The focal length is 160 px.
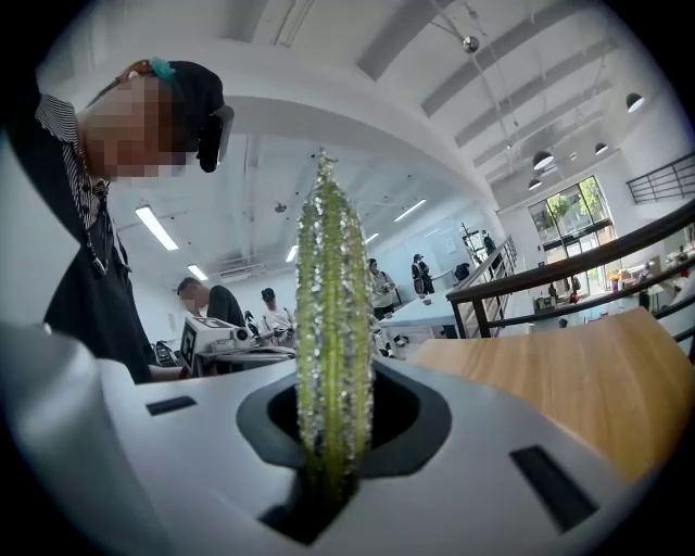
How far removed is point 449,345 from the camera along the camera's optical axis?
0.913 m

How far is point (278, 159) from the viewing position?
247.0 cm

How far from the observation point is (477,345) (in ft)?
2.468

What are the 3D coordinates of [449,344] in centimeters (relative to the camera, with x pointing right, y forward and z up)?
(67.0, 92.7, -47.2)

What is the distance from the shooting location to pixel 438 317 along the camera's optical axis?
148.8 cm

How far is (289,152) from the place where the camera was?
2421mm

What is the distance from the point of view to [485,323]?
2.716 feet

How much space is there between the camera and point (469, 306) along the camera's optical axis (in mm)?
1031

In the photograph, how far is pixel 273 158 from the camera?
2.392 meters

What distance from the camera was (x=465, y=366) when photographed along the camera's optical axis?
65.1 centimetres
